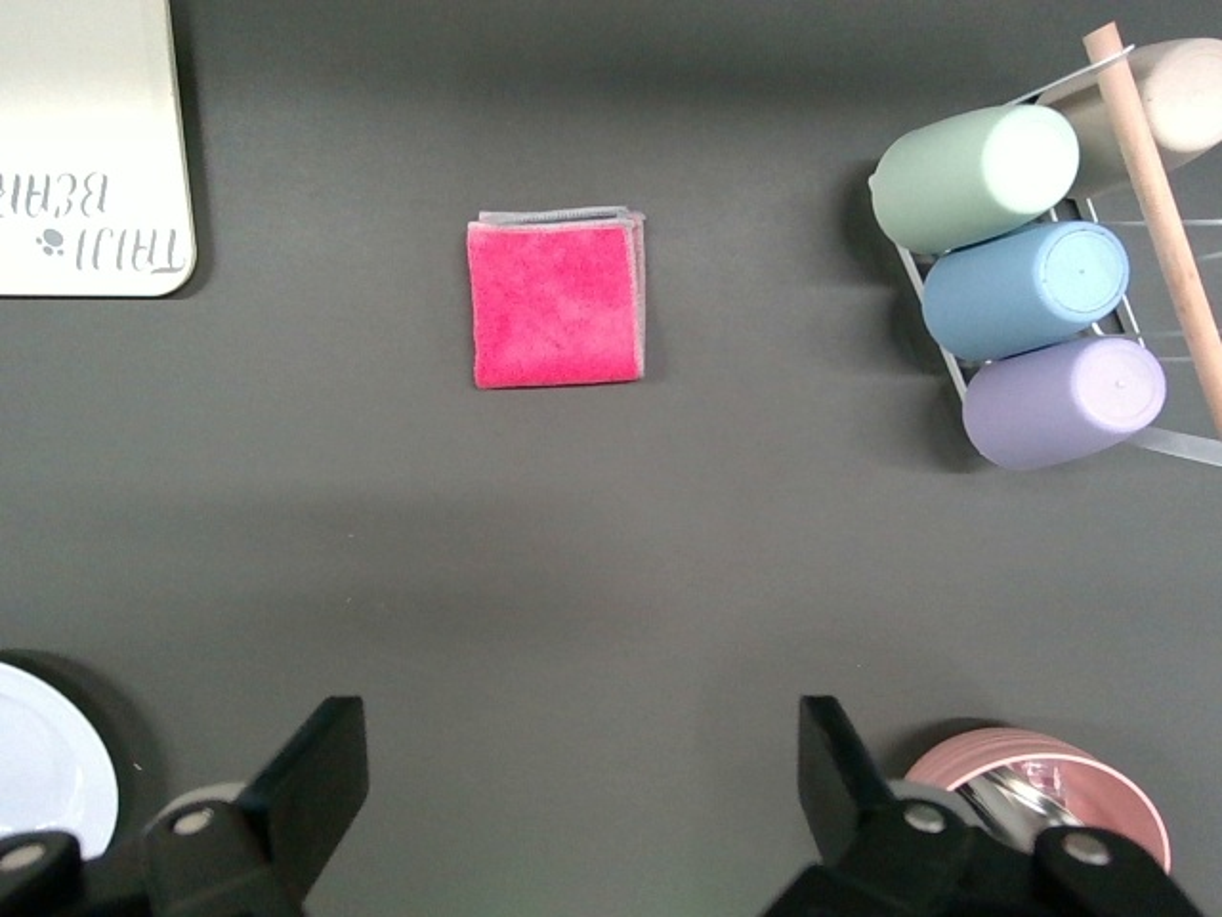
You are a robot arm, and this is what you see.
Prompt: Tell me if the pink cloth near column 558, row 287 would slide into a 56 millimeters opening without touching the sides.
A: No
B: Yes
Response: A

